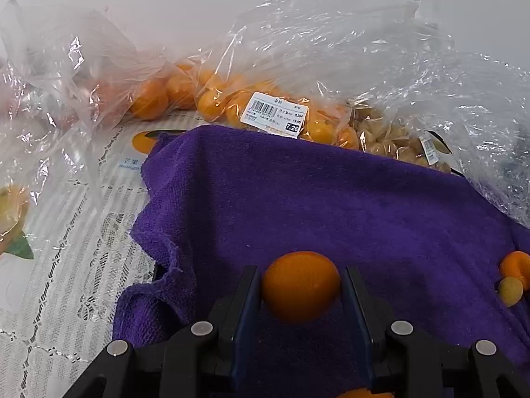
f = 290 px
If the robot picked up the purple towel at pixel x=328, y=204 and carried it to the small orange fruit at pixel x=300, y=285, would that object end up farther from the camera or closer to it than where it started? closer
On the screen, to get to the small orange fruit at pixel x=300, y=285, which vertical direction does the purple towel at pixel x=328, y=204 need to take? down
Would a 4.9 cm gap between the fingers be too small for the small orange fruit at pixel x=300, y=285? no
